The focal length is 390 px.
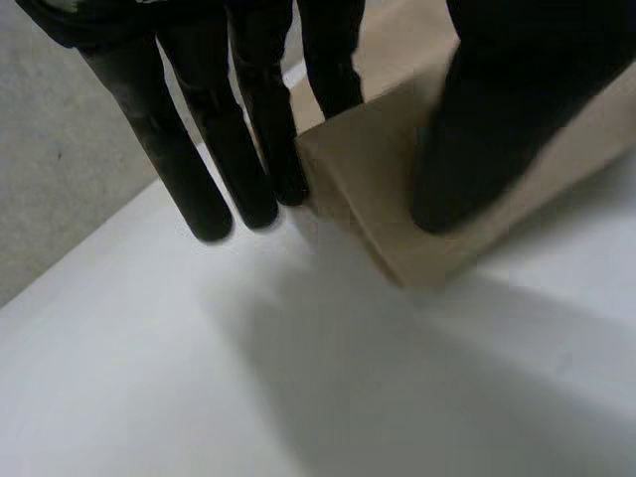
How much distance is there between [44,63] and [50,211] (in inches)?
7.19

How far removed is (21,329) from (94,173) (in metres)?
0.22

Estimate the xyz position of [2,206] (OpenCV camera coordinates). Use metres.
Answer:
(-0.393, -0.044, 0.480)

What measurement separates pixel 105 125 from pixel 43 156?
0.279 ft

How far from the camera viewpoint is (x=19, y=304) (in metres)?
0.47

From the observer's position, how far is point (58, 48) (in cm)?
47.7

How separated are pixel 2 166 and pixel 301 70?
0.43 m

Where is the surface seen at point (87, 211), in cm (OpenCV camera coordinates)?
(-31.7, -4.2, 53.1)

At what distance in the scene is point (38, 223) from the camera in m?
0.50

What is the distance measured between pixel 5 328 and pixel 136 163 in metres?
0.26

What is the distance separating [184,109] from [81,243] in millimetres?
236

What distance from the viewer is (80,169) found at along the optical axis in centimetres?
51.7

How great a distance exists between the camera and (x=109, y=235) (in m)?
0.48

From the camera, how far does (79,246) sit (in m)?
0.52

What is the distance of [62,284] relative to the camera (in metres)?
0.44

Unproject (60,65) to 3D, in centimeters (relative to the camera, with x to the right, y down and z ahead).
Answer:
(-32.2, -22.0, 48.1)

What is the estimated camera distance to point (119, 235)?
1.504 feet

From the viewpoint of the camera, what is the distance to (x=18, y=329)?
40.2 cm
